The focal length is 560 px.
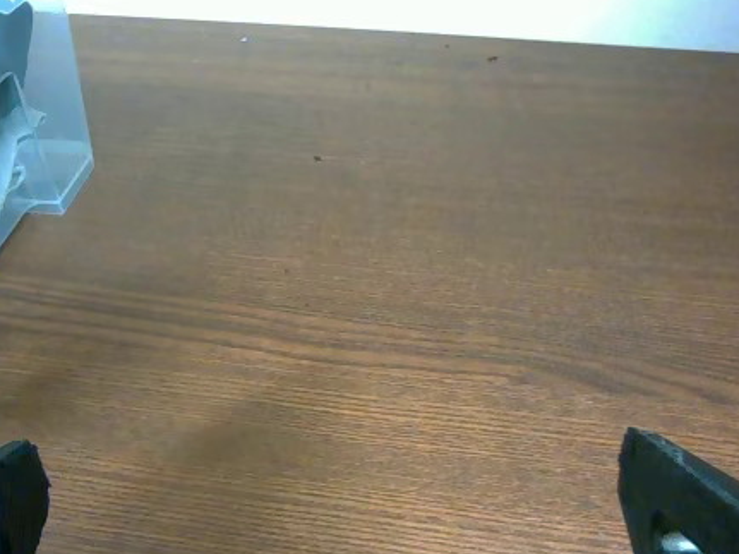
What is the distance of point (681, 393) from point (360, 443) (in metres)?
0.160

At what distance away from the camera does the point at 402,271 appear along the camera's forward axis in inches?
12.93

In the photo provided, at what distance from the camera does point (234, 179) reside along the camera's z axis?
378 mm

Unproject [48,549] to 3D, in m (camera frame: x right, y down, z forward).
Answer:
(-0.124, 0.106, 0.204)

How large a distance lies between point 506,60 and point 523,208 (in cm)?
22.9

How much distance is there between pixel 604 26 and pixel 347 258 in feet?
1.367

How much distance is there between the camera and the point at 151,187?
0.363 metres

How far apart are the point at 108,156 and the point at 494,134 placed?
292 millimetres

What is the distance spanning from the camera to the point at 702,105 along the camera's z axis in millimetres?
502

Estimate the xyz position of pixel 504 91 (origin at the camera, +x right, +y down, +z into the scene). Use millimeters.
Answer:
(116, -161, 495)

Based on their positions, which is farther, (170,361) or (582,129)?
(582,129)

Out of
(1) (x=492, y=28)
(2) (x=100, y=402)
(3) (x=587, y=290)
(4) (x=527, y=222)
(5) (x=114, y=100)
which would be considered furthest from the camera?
(1) (x=492, y=28)

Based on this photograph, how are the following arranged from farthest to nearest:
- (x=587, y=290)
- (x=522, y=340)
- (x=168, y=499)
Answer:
(x=587, y=290) > (x=522, y=340) > (x=168, y=499)

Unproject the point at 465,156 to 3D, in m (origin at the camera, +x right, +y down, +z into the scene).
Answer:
(0.070, -0.089, 0.419)

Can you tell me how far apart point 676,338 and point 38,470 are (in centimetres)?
31.1

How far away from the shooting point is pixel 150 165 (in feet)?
1.252

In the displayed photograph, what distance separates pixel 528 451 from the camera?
0.256 metres

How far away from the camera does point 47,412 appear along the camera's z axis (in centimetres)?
24.3

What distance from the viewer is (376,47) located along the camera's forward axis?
0.543 meters

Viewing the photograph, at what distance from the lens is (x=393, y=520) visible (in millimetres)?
229

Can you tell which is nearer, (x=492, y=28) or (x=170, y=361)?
(x=170, y=361)

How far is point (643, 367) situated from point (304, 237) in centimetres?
19.6
